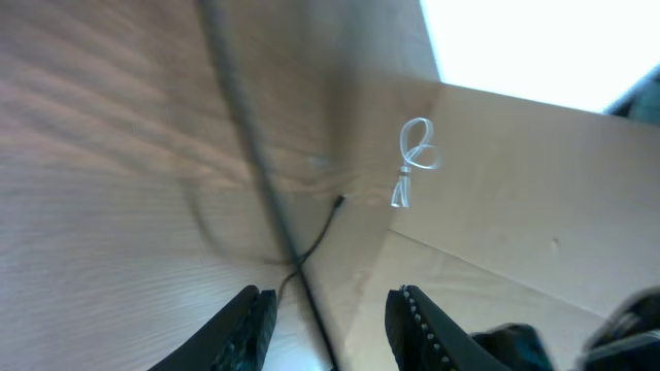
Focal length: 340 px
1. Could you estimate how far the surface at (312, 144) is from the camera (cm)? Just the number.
39.4
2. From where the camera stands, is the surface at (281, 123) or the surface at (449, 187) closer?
surface at (281, 123)
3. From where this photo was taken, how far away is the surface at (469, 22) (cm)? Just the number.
56.2
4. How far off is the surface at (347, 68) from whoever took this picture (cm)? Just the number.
40.4
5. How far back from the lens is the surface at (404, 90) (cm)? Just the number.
62.5
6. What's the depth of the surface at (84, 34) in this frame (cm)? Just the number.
16.1
